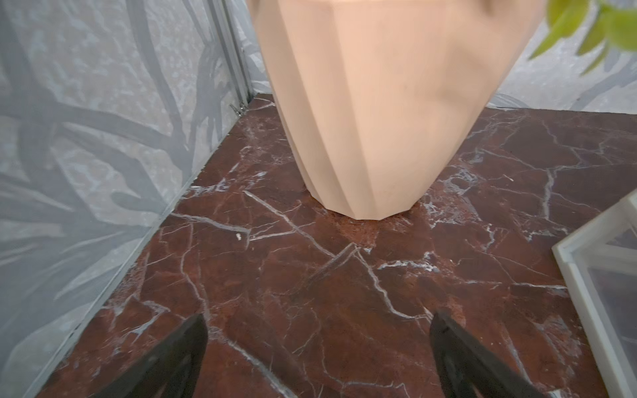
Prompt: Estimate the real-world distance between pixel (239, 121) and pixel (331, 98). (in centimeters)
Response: 29.5 centimeters

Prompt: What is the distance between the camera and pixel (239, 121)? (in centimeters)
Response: 38.2 centimeters

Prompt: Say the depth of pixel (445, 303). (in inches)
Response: 7.5 inches

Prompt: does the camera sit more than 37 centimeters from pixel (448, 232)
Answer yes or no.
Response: no

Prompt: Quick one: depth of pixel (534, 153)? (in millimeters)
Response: 293 millimeters

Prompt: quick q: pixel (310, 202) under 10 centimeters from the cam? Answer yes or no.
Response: no

